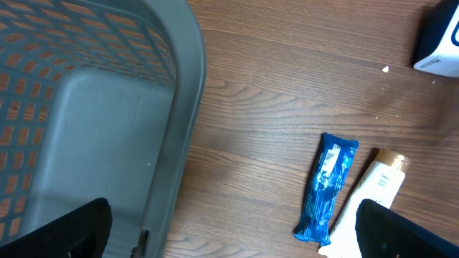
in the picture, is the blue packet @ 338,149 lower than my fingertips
No.
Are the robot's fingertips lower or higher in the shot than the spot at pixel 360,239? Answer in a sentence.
In the shot, the robot's fingertips appear higher than the spot at pixel 360,239.
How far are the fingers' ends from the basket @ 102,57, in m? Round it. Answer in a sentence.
The separation between the fingertips and the basket @ 102,57 measures 0.33 metres.
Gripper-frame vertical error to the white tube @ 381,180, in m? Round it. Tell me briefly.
The gripper should go 0.16 metres down.
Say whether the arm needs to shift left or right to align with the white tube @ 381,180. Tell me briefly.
The white tube @ 381,180 lies to the gripper's right.
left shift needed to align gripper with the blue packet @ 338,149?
No.
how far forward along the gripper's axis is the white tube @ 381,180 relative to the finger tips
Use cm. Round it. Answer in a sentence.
Depth-wise, along the approach, the white tube @ 381,180 lies in front of the fingers by 23 centimetres.
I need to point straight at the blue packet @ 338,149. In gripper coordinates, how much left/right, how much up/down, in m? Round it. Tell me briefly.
Go 0.18 metres right and 0.13 metres down.
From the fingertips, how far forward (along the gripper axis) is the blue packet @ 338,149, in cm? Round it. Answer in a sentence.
The forward offset of the blue packet @ 338,149 from the gripper's fingertips along the gripper's pointing direction is 26 centimetres.
